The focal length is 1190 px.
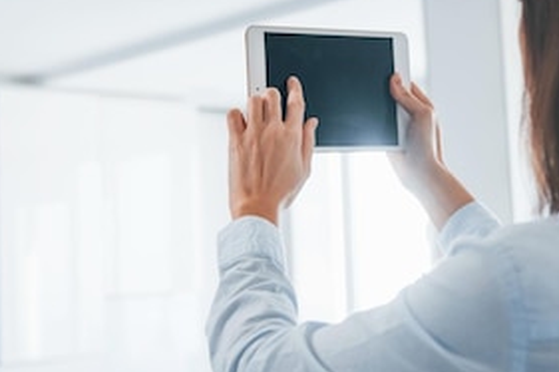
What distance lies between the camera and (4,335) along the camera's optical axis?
5225 mm

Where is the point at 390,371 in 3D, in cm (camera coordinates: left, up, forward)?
(-7, -12, 77)

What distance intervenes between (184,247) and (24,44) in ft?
4.65

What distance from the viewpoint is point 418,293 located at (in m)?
0.78

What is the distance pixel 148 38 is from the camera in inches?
198

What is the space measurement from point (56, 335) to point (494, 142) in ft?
8.15

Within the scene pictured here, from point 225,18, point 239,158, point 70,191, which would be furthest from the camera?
point 70,191

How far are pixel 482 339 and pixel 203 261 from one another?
5525mm

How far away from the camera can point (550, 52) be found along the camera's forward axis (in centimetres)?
84

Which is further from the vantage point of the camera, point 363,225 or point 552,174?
point 363,225

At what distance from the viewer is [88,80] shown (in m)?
5.69

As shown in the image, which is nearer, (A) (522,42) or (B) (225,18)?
(A) (522,42)

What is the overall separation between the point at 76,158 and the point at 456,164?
7.64ft

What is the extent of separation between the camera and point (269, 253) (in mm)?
913

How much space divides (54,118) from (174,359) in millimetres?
1295

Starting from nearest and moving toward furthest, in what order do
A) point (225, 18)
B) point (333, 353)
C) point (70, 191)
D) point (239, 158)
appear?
point (333, 353), point (239, 158), point (225, 18), point (70, 191)

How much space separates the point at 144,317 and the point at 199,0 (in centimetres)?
190

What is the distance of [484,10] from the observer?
3.72m

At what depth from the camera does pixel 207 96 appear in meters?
6.30

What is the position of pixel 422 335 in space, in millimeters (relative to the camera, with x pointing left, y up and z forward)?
(-92, -96, 762)

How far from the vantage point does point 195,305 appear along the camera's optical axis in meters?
6.03

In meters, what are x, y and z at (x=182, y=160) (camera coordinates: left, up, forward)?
(0.49, 0.13, 6.09)

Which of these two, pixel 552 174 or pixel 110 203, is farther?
pixel 110 203
